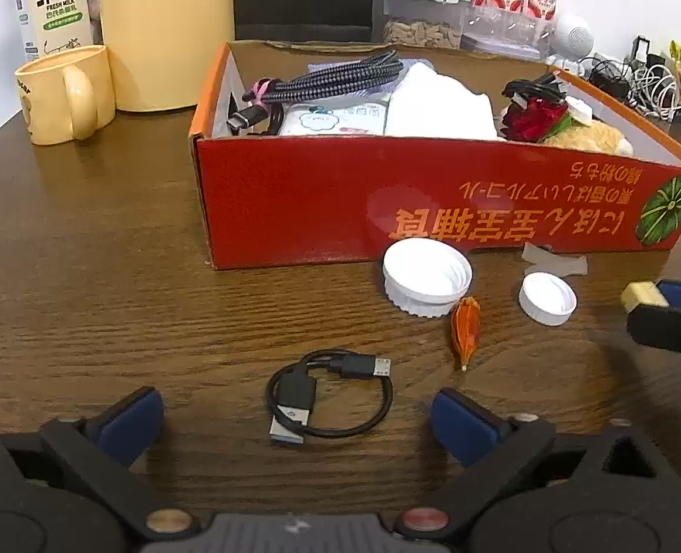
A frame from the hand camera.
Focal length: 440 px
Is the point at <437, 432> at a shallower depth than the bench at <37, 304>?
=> yes
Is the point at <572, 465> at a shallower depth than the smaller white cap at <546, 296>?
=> yes
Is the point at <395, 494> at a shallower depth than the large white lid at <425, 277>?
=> yes
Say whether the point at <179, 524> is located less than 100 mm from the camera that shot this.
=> yes
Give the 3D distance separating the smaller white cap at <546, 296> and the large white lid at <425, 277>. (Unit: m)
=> around 0.065 m
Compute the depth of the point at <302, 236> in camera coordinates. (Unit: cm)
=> around 20.4 cm
